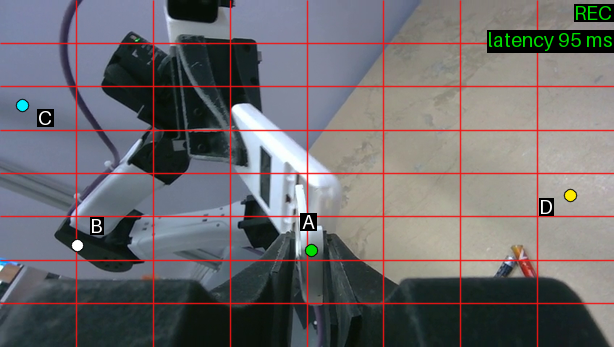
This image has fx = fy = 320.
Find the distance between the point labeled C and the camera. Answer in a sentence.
From the viewpoint of this photo, the point labeled C is 571mm away.
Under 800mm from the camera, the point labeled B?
Yes.
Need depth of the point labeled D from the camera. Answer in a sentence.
The estimated depth of the point labeled D from the camera is 320mm.
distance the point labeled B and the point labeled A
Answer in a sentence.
The direct distance between the point labeled B and the point labeled A works out to 491mm.
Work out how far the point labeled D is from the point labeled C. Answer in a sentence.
The direct distance between the point labeled D and the point labeled C works out to 852mm.
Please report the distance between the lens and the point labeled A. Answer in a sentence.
From where the picture was taken, the point labeled A is about 129mm away.
